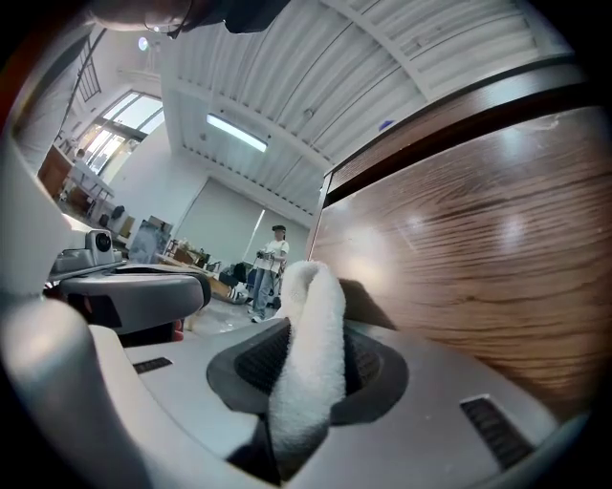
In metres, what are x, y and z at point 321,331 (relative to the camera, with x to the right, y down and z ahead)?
(0.008, 0.051, 0.078)

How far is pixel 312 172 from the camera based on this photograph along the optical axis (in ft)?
9.888

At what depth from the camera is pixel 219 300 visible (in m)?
2.427

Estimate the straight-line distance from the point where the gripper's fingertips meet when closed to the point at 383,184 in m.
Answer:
0.139

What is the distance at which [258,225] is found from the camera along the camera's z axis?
4.133 metres

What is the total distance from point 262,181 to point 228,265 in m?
2.488

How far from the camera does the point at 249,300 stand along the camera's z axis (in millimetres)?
3039

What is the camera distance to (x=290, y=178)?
334.5cm

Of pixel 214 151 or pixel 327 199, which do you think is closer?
pixel 327 199

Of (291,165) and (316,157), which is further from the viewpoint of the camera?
(291,165)

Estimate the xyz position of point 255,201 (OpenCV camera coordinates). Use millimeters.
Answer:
(-1571, -1315, 4037)

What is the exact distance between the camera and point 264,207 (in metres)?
4.211

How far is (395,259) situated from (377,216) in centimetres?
4.5

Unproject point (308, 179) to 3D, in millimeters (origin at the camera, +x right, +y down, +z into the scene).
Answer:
(-11, -1572, 3241)

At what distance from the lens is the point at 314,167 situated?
2.862 m

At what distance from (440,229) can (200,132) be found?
4.258 m

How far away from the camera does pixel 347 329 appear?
0.268ft

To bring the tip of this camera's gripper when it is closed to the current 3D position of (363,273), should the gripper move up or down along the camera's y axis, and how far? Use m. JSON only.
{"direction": "up", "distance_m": 0.030}

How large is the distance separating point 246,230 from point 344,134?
11.134ft

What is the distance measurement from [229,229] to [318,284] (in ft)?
13.951

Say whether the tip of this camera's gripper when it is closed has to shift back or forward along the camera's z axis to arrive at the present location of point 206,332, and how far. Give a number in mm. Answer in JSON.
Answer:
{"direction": "forward", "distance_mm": 868}

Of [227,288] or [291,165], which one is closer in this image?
[227,288]

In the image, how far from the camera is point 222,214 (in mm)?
3602

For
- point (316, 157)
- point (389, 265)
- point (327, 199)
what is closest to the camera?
point (389, 265)

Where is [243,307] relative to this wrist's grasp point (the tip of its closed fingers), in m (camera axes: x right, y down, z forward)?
(-1.275, 1.159, 2.458)

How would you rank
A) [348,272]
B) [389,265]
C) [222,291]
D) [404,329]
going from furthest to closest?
[222,291] → [348,272] → [389,265] → [404,329]

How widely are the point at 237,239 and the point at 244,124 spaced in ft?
9.257
